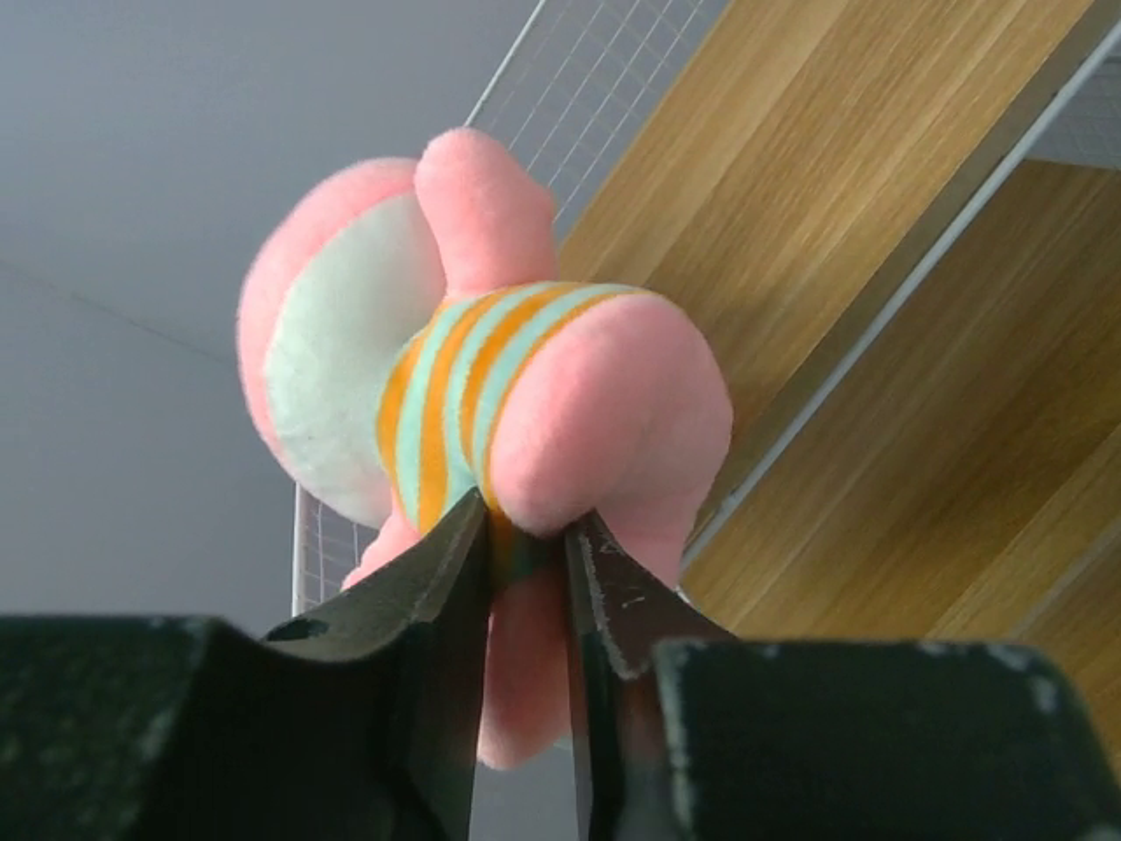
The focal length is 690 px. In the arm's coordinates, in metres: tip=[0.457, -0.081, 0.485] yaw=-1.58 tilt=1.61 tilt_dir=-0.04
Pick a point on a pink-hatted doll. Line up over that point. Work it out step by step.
Pink-hatted doll: pixel (423, 360)
Going straight down, the gripper lands at: (530, 506)
Gap right in the picture ≈ -0.001 m
Gap up in the picture ≈ 0.025 m
Picture right, in the arm's axes = (cos(yaw), sin(yaw)) = (cos(-1.58), sin(-1.58)) = (-0.009, -1.000)
Picture up, in the arm's axes = (-sin(yaw), cos(yaw)) = (1.000, -0.009)
Move = gap right × picture right + gap up × picture up = -0.001 × (-0.009, -1.000) + 0.025 × (1.000, -0.009) = (0.025, 0.001) m
Target = tip + move = (0.457, -0.081) + (0.025, 0.001) = (0.482, -0.080) m
Length of the move = √(0.025² + 0.001²) = 0.025 m
Lined up already (within 0.02 m)? 0.025 ≥ 0.02, so no
